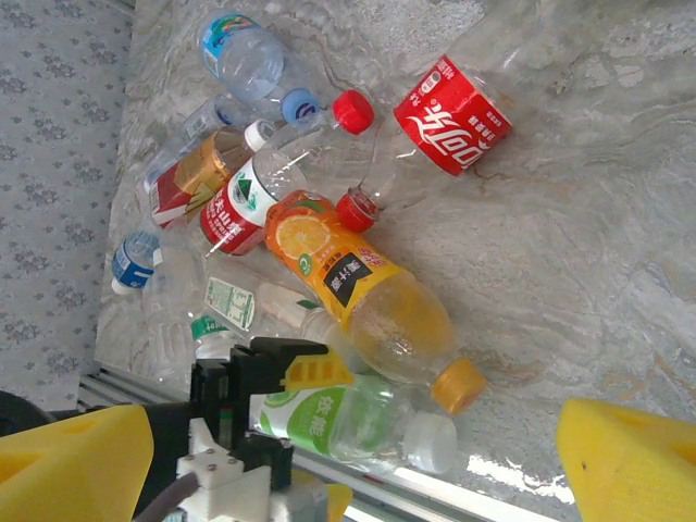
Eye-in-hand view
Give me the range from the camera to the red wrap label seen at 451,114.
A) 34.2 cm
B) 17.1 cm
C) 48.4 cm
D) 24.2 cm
D
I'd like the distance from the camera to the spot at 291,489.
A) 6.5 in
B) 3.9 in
A
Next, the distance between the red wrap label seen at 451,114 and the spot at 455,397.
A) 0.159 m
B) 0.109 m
A
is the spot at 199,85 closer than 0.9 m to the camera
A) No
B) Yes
B
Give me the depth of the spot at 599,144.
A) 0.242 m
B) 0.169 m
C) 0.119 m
A
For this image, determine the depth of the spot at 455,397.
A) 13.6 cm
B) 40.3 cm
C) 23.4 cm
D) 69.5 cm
C
